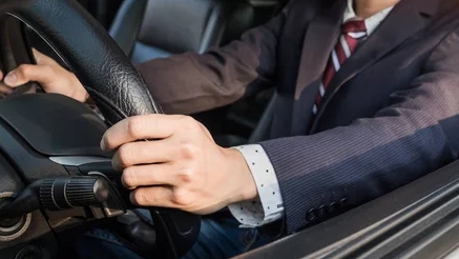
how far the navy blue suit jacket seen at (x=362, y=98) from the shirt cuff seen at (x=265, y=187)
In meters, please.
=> 0.46 metres
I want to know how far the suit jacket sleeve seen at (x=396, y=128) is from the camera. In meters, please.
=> 1.47 metres
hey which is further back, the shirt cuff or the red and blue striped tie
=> the red and blue striped tie
